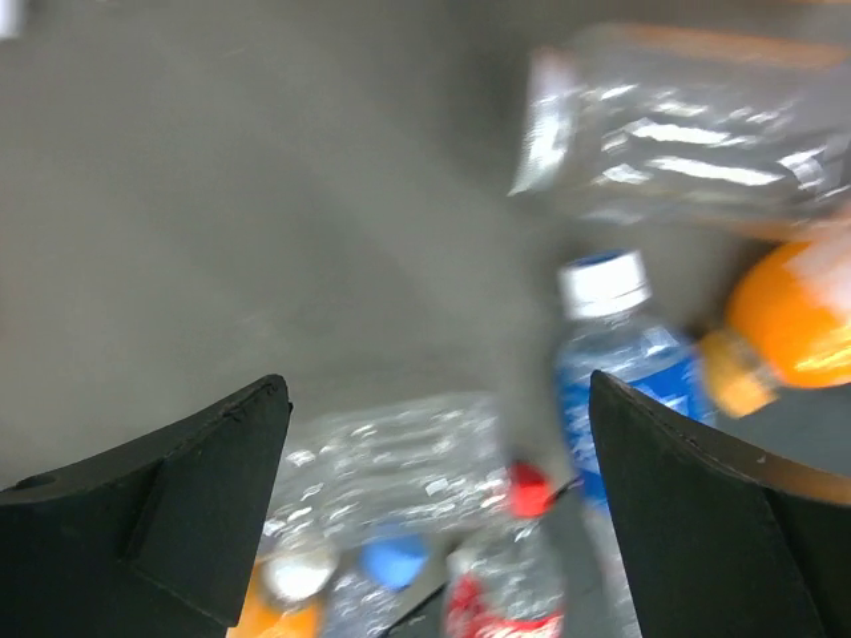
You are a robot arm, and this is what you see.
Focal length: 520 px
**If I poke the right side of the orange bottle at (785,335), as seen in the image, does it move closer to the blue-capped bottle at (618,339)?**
yes

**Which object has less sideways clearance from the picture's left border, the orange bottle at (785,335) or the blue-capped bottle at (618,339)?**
the blue-capped bottle

